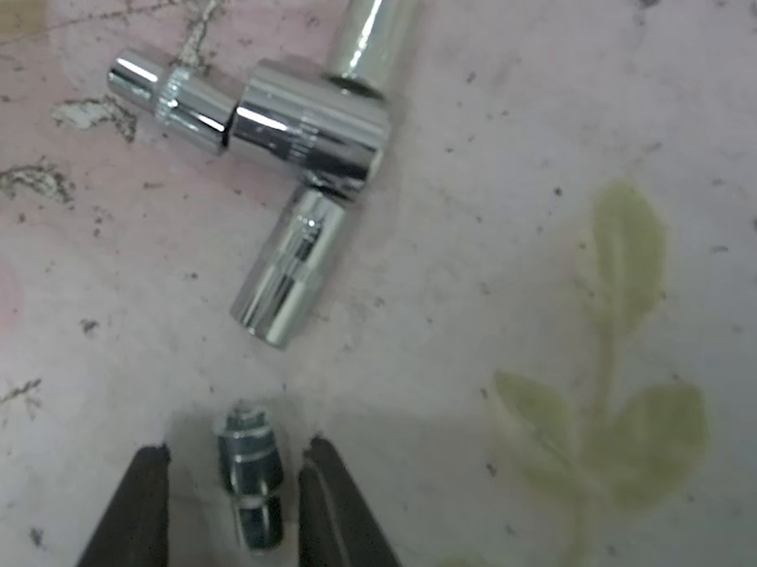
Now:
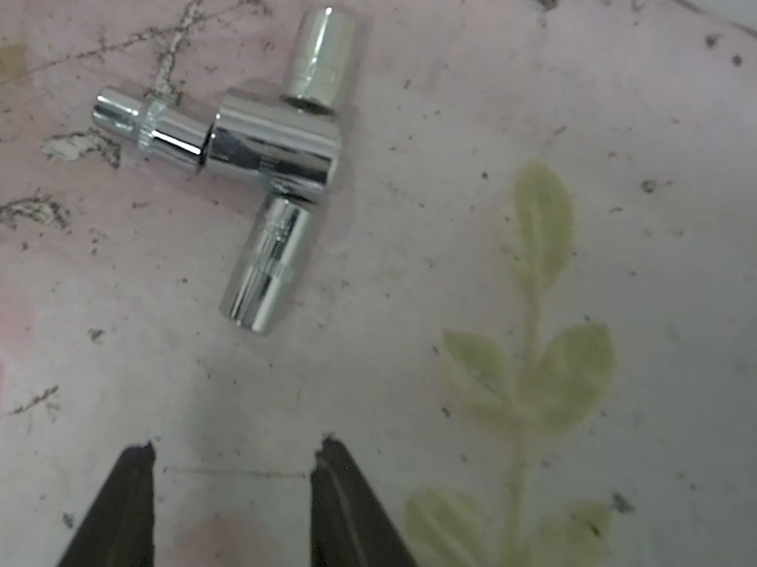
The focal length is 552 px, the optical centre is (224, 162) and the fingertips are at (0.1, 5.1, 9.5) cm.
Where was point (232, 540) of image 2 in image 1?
out of view
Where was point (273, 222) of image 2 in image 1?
[302, 217]
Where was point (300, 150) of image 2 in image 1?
[339, 135]
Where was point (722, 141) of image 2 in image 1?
out of view
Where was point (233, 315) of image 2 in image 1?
[246, 321]
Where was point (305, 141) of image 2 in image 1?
[346, 125]
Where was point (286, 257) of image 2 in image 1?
[312, 260]
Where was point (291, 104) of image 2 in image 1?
[334, 83]
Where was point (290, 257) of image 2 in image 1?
[318, 261]
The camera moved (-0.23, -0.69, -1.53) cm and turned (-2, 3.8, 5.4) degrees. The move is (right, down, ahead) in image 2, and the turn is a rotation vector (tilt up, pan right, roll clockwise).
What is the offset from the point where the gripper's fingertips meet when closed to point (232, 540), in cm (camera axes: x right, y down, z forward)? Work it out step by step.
Same point in image 1: out of view, so can't triangulate
Estimated depth: about 11.6 cm
Right of the camera: about 0.2 cm
Down from the camera: about 7.4 cm
Offset = (right, down, depth) - fingertips = (0.2, 7.4, 11.6) - (0.1, 5.1, 9.5) = (0.1, 2.3, 2.1) cm
Between the fingers? no
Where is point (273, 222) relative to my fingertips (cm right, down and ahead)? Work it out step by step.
Same point in image 1: (302, 217)
Lens distortion: small
Corrected for the turn = (302, 217) rotated by (2, -3.8, -5.4) degrees = (269, 192)
Parallax in y = 192 - 222 = -30 px
Pixels from centre = 192 - 162 = 30 px
Depth = (focal length * move down - pixels from centre * move ahead) / parallax = (552 * (-0.69) - 30 * (-1.53)) / (-30) = (-380.88 - (-45.9)) / (-30) = -334.98 / (-30) = 11.2 cm
Right of the camera = (x - centre x) * depth / focal length = (273 - 224) * 11.2 / 552 = 1.0 cm
Down from the camera = (y - centre y) * depth / focal length = (222 - 162) * 11.2 / 552 = 1.2 cm
Offset = (right, down, depth) - fingertips = (1.0, 1.2, 11.2) - (0.1, 5.1, 9.5) = (0.9, -3.9, 1.7) cm
Between the fingers? no
